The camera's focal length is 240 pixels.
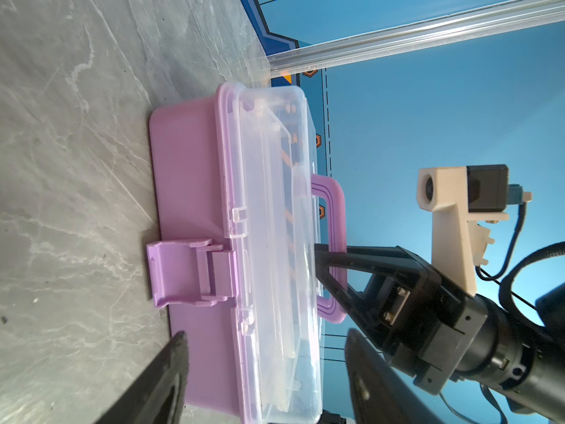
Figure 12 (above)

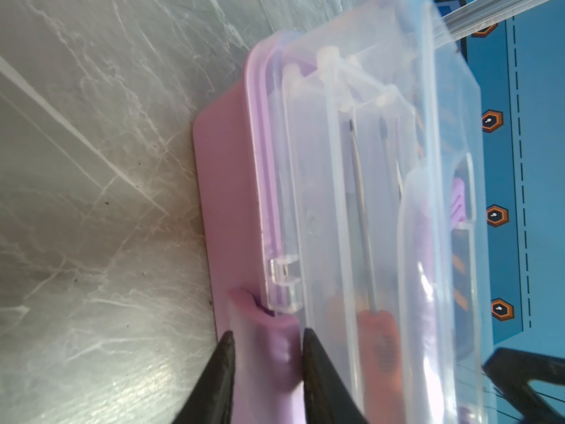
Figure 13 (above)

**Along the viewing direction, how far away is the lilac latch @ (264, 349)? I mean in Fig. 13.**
9.0 centimeters

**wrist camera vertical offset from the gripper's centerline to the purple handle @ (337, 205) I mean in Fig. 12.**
0.1 centimeters up

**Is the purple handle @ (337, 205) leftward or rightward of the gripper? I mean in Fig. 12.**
right

